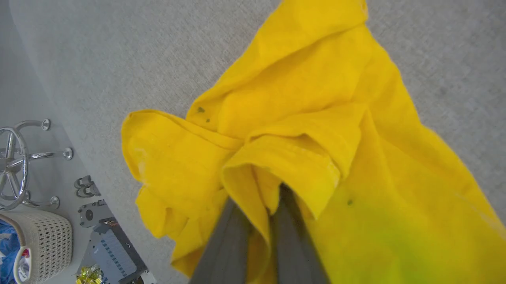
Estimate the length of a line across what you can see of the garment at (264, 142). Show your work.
True size: about 16.3 cm
Edges: (122, 142), (444, 142)
Size in pixels = 444 - 122 = 322 px
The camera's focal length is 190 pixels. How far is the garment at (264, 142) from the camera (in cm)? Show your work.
Depth = focal length * true size / size in pixels = 190 * 16.3 / 322 = 9.6 cm
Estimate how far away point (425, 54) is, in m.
0.09
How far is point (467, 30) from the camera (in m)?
0.09
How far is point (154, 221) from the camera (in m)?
0.12
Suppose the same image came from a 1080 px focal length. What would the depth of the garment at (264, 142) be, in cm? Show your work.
Depth = focal length * true size / size in pixels = 1080 * 16.3 / 322 = 54.7 cm
